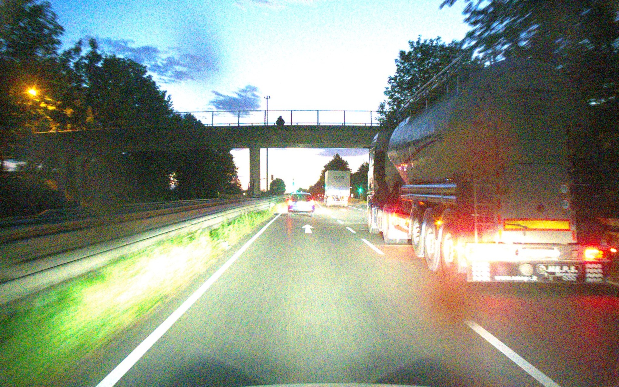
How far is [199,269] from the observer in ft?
31.5

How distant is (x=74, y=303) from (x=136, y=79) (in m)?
54.7

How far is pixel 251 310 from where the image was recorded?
6.65 m

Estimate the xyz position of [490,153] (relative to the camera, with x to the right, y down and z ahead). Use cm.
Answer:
(291, -59, 864)

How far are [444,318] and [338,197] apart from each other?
52215 millimetres

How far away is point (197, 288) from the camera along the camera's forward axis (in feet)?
26.2

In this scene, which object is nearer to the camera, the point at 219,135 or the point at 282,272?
the point at 282,272

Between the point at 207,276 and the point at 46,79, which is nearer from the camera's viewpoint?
the point at 207,276

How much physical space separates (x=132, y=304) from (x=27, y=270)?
124 cm

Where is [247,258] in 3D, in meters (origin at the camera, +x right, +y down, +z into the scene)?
(-1.47, 1.44, 11.46)

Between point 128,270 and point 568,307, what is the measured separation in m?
5.88

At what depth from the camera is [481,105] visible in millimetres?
8259

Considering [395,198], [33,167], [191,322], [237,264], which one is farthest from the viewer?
[33,167]

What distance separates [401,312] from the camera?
6.56 metres

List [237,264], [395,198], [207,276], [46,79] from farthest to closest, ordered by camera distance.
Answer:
[46,79]
[395,198]
[237,264]
[207,276]

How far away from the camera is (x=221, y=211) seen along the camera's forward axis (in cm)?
1610

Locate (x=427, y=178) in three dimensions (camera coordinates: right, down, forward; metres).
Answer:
(2.58, -0.27, 11.93)

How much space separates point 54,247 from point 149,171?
198 feet

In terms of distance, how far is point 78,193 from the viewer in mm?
40322

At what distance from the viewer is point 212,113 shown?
3577cm

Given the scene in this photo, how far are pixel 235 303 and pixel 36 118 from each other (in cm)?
3031

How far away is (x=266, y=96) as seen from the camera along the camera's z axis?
54.8 meters

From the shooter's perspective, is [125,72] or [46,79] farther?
[125,72]
